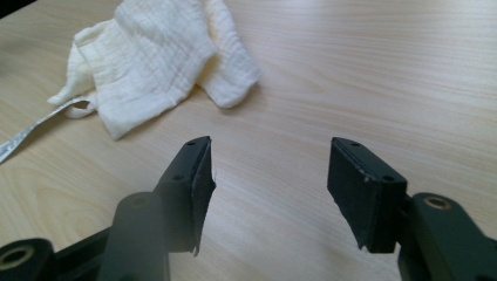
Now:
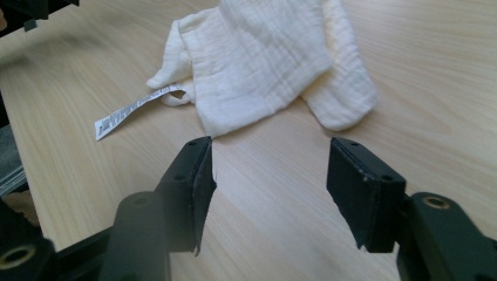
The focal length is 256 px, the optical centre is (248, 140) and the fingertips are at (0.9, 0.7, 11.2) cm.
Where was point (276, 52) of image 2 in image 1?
[169, 49]
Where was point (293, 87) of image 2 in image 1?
[187, 77]
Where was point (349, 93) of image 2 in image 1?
[234, 72]
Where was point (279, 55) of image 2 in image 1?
[171, 51]
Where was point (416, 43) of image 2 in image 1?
[296, 27]
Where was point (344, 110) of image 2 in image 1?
[232, 88]
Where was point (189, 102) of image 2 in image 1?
[94, 111]
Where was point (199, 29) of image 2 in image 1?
[98, 41]
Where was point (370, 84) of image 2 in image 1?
[251, 62]
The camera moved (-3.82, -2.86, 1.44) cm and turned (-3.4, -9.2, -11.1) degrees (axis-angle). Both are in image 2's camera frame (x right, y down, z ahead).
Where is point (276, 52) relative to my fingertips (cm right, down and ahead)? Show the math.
In image 1: (169, 49)
Lens distortion: small
Corrected for the turn = (169, 49) rotated by (3.4, 9.2, 11.1) degrees = (231, 25)
Shift in x = 231 - 276 = -45 px
Pixels from centre = 231 - 248 = -17 px
Depth = (focal length · move right - pixels from centre · move ahead) / shift = (256 · (-3.82) - (-17) · 1.44) / (-45) = (-977.92 - (-24.48)) / (-45) = -953.44 / (-45) = 21.2 cm
Right of the camera = (x - centre x) · depth / focal length = (276 - 248) · 21.2 / 256 = 2.3 cm
Down from the camera = (y - centre y) · depth / focal length = (52 - 140) · 21.2 / 256 = -7.3 cm
From the fingertips = (right, down, depth) - fingertips = (2.3, -7.3, 21.2) - (0.9, 0.7, 11.2) = (1.4, -8.0, 10.0) cm
Between the fingers? no
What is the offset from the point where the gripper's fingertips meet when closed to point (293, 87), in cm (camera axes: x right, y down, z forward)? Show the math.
In image 1: (187, 77)
Lens distortion: small
Corrected for the turn = (187, 77) rotated by (3.4, 9.2, 11.1) degrees = (243, 56)
Shift in x = 243 - 293 = -50 px
Pixels from centre = 243 - 248 = -5 px
Depth = (focal length · move right - pixels from centre · move ahead) / shift = (256 · (-3.82) - (-5) · 1.44) / (-50) = (-977.92 - (-7.2)) / (-50) = -970.72 / (-50) = 19.4 cm
Right of the camera = (x - centre x) · depth / focal length = (293 - 248) · 19.4 / 256 = 3.4 cm
Down from the camera = (y - centre y) · depth / focal length = (87 - 140) · 19.4 / 256 = -4.0 cm
From the fingertips = (right, down, depth) - fingertips = (3.4, -4.0, 19.4) - (0.9, 0.7, 11.2) = (2.5, -4.7, 8.2) cm
Between the fingers? no
